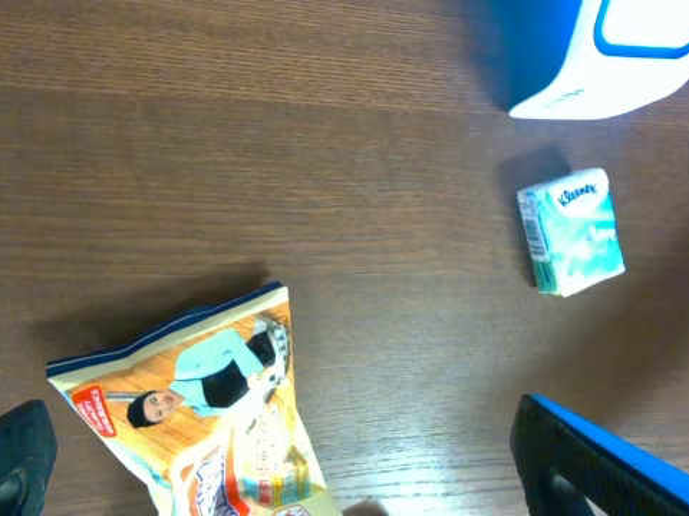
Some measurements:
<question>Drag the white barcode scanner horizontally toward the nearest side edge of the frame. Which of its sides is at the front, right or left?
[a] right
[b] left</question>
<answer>[a]</answer>
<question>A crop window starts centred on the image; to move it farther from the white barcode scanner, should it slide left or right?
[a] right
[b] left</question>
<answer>[b]</answer>
